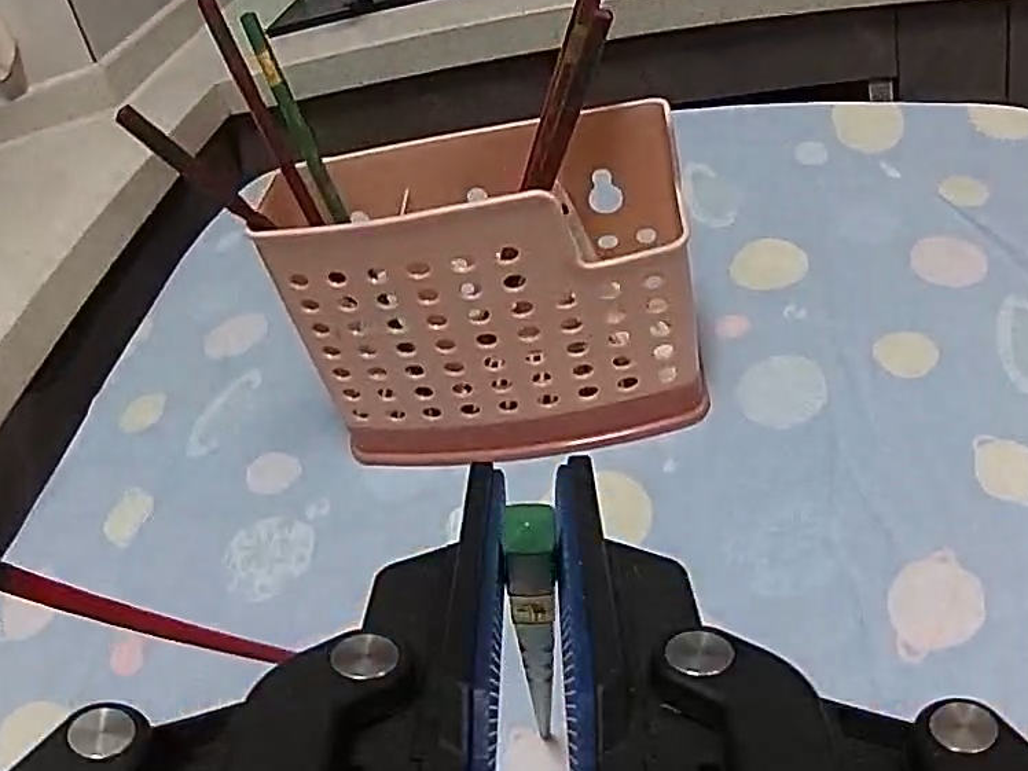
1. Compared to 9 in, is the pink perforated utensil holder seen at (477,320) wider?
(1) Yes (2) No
2
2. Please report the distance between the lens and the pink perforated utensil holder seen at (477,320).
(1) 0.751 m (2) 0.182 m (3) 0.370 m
3
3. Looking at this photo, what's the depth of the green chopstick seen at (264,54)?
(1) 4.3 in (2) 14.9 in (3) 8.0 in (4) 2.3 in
2
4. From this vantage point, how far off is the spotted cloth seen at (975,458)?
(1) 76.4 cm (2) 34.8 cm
2
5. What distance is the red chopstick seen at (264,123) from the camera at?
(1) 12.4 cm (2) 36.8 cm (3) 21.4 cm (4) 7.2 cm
2
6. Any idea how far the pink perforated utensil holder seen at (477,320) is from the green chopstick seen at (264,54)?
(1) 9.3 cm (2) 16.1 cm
2
